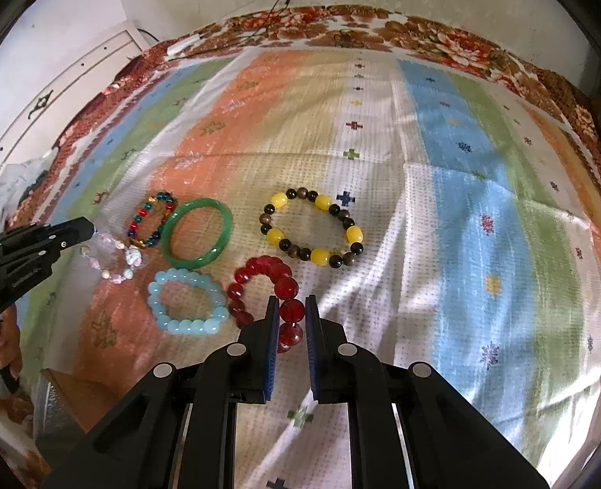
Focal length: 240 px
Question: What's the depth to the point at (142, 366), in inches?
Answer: About 5.7 inches

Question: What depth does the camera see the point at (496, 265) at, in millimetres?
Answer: About 156 millimetres

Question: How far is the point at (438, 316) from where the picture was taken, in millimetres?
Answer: About 147 millimetres

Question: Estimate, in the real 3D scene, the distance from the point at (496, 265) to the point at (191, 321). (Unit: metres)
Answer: About 0.256 metres

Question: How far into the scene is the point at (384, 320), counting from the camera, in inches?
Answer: About 5.9 inches

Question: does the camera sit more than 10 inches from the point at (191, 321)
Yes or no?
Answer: No

